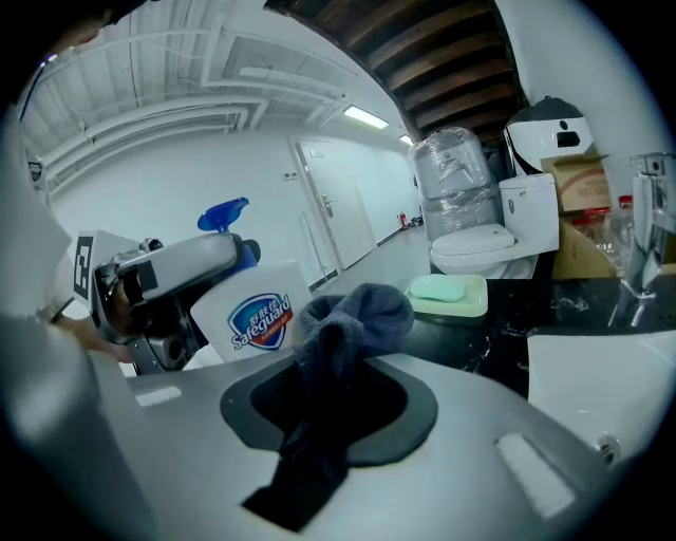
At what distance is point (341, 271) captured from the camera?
7.592 feet

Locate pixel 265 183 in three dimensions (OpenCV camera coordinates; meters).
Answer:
(-0.812, -0.954, 1.656)

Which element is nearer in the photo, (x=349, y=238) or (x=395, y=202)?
(x=349, y=238)

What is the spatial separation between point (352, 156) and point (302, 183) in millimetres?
1310

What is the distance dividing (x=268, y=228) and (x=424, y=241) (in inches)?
90.44

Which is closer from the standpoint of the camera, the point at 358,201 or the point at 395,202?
the point at 358,201

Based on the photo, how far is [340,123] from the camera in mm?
2439

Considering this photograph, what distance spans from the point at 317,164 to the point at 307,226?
98.6cm

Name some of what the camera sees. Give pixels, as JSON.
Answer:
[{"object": "white soap dispenser", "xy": [265, 312]}, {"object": "dark cloth", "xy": [354, 318]}]

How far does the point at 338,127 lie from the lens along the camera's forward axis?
94.44 inches

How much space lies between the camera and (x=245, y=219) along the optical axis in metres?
1.52

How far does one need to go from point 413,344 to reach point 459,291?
10.8 centimetres

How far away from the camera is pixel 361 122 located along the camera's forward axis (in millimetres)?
2553

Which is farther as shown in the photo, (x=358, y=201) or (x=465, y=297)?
(x=358, y=201)

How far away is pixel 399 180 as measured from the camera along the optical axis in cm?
363.3

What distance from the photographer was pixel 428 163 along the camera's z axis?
2.911 ft

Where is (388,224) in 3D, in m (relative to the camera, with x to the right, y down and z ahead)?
(1.087, -0.836, 3.141)

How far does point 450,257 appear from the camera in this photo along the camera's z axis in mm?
682
